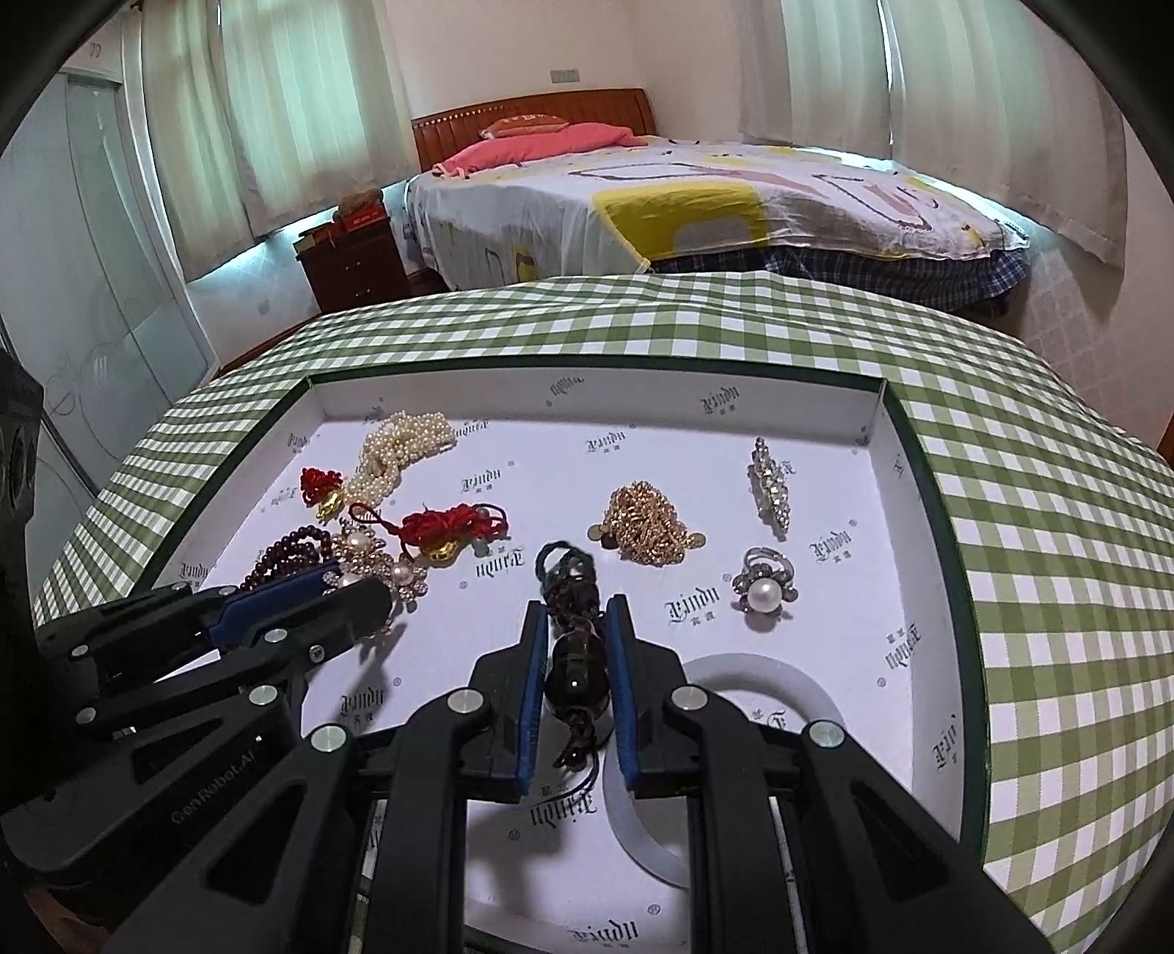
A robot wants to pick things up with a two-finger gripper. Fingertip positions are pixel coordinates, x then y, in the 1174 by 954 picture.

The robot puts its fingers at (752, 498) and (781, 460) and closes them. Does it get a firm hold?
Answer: No

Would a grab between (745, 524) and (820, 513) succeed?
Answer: No

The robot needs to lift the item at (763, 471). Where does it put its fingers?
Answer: [[734, 490], [806, 482]]

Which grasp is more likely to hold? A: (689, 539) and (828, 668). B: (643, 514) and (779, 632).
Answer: A

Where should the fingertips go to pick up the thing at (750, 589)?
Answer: [[715, 622], [809, 575]]

